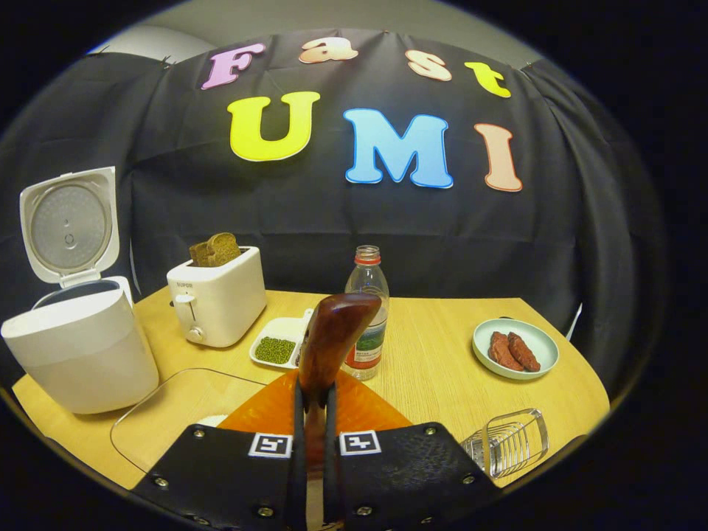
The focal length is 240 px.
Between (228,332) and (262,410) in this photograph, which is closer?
(262,410)

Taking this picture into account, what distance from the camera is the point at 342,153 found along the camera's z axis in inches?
26.95

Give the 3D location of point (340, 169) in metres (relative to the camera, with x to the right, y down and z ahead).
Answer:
(-0.032, -0.344, 0.697)

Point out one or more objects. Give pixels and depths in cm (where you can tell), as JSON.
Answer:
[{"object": "wooden spoon", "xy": [331, 343], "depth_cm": 9.4}, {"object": "rice cooker", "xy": [77, 349]}, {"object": "wire chopstick holder", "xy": [506, 442]}]

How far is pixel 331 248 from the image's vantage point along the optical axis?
76.3 cm

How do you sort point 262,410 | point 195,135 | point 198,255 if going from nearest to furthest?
point 262,410, point 198,255, point 195,135

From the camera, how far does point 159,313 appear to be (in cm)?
46.2

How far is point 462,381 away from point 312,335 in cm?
35.2

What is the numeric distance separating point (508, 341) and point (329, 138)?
792 mm

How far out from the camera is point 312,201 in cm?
72.4

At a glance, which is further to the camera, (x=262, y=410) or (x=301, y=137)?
(x=301, y=137)

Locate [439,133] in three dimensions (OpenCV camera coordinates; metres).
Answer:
(0.311, -0.498, 0.651)

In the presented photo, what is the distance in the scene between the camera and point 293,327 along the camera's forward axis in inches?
18.03

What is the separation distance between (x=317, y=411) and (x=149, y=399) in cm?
33.6

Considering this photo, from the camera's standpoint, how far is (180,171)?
25.34 inches

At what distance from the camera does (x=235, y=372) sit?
12.59 inches

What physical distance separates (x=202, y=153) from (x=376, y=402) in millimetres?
930

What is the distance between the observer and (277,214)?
0.732 metres
